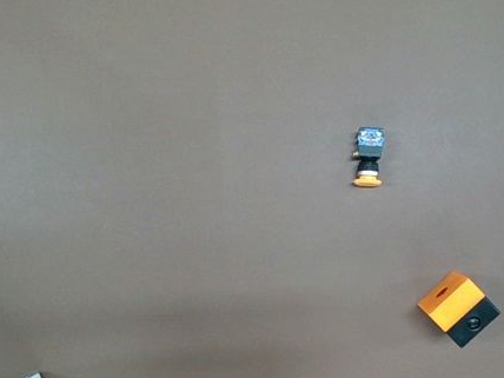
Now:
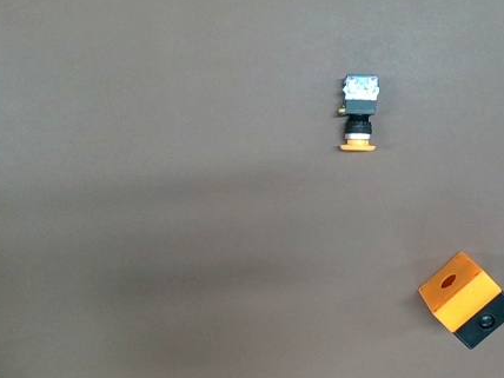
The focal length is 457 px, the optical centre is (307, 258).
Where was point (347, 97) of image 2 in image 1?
[360, 143]
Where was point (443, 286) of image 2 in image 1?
[437, 296]
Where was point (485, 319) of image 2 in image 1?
[473, 321]
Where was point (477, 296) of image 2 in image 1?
[465, 300]
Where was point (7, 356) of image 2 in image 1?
[63, 351]
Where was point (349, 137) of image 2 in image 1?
[361, 173]
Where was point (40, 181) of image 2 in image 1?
[116, 202]
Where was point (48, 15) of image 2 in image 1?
[142, 81]
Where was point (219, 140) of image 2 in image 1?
[259, 175]
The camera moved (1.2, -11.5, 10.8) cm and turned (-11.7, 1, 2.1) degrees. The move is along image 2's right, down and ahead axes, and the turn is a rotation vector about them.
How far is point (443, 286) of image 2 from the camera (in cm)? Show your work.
In image 1: (437, 296)
Lens distortion: small
Corrected for the turn = (437, 296) rotated by (11.7, -1, -2.1) degrees = (429, 198)
Shift in y = 198 - 286 = -88 px
Pixels from centre = 198 - 258 = -60 px
Depth = (focal length * move down - pixels from centre * move ahead) / shift = (457 * (-11.5) - (-60) * 10.8) / (-88) = (-5255.5 - (-648)) / (-88) = -4607.5 / (-88) = 52.4 cm
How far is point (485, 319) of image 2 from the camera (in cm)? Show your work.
In image 1: (473, 321)
Lens distortion: small
Corrected for the turn = (473, 321) rotated by (11.7, -1, -2.1) degrees = (464, 221)
Shift in y = 221 - 319 = -98 px
Pixels from centre = 221 - 258 = -37 px
Depth = (focal length * move down - pixels from centre * move ahead) / shift = (457 * (-11.5) - (-37) * 10.8) / (-98) = (-5255.5 - (-399.6)) / (-98) = -4855.9 / (-98) = 49.5 cm
